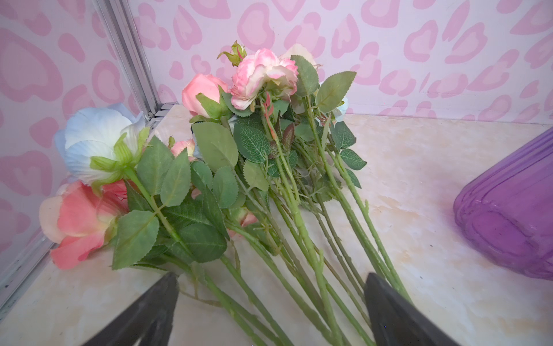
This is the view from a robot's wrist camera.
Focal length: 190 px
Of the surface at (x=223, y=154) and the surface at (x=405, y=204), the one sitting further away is the surface at (x=405, y=204).
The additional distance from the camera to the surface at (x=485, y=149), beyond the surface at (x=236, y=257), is 16.7 cm.
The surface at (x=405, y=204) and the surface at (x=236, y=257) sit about 22.6 cm from each other.
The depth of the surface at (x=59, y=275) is 18.1 cm.
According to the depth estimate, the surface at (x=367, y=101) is 44.0 cm from the camera.
